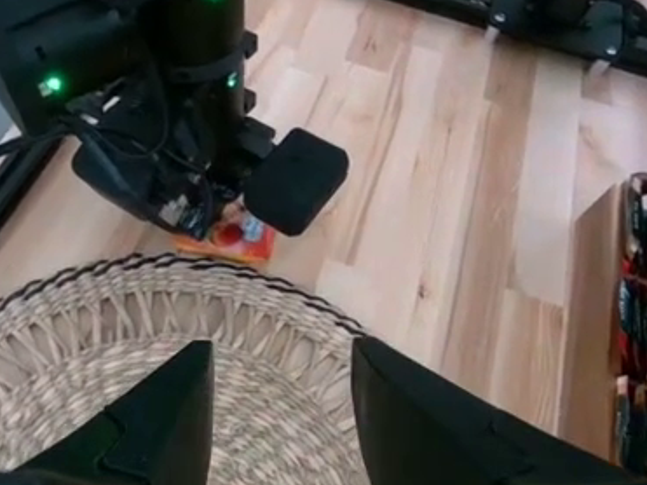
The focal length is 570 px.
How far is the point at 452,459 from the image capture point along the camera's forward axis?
0.226ft

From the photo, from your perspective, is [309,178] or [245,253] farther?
[245,253]

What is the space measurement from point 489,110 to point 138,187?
1.205ft

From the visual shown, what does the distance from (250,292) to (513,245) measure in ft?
0.703

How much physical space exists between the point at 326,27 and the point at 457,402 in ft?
1.787

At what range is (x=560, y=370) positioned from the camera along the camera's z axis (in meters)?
0.413

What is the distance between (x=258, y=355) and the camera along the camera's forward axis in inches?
14.39

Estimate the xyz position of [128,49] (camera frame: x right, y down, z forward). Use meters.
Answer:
(-0.089, -0.088, 0.250)

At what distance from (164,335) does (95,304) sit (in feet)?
0.171

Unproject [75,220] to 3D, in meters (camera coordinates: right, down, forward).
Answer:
(-0.182, -0.016, 0.395)

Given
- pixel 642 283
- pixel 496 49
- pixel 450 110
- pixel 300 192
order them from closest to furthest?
pixel 300 192 < pixel 642 283 < pixel 450 110 < pixel 496 49

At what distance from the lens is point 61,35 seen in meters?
0.226

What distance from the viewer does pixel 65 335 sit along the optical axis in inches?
13.46

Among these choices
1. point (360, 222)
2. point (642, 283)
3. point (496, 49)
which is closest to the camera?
point (642, 283)

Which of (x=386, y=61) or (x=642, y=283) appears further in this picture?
(x=386, y=61)

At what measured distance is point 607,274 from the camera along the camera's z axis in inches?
15.91

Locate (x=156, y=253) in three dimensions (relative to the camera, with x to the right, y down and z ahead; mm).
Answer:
(-120, 8, 393)

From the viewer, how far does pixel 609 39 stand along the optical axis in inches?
23.46

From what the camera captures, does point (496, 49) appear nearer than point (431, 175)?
No

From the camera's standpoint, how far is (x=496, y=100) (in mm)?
557

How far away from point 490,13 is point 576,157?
17.2 cm

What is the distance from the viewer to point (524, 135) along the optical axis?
1.768 feet

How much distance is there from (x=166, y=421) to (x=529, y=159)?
0.503 metres
